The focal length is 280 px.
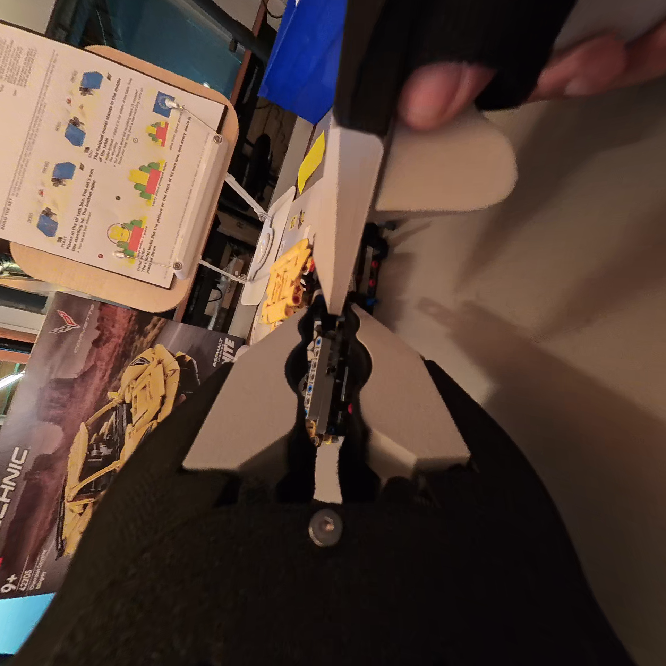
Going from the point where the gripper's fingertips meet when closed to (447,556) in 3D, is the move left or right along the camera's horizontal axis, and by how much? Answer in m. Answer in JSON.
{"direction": "right", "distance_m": 0.019}

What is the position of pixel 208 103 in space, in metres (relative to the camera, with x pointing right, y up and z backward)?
(-0.182, 0.336, -0.409)

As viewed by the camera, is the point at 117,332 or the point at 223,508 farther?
the point at 117,332

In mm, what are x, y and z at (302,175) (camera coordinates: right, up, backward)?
(-51, 266, -473)

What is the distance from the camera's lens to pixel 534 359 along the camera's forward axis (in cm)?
11.8

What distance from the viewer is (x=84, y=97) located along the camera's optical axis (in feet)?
1.279

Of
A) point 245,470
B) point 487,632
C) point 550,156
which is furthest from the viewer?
point 550,156

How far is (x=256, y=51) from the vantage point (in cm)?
59.5

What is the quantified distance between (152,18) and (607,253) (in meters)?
4.995

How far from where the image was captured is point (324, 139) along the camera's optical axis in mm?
437

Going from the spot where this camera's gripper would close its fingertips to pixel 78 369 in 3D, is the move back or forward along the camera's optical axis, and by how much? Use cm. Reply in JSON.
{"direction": "forward", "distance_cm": 23.5}

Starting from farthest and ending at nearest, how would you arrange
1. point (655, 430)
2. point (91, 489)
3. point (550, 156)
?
point (91, 489) → point (550, 156) → point (655, 430)

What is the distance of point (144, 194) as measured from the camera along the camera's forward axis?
0.403 meters

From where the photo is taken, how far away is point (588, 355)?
104mm

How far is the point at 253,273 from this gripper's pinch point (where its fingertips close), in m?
0.452

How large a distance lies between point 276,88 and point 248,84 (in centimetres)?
171.9

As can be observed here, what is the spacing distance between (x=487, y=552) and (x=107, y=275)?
51.3 centimetres

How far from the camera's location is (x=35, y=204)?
38.7cm

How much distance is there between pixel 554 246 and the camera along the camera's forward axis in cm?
12.3

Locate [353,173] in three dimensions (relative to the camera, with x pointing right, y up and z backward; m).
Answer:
(0.006, 0.046, -0.081)

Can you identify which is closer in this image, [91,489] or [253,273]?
[91,489]

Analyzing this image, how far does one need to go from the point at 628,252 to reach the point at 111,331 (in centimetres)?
53.0

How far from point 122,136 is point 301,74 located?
0.884ft

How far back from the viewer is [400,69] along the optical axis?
0.224ft

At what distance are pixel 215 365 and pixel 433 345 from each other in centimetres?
40.7

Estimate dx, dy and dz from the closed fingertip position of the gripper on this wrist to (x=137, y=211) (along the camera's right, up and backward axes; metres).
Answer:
(-0.282, 0.160, -0.250)

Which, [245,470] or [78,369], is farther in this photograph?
[78,369]
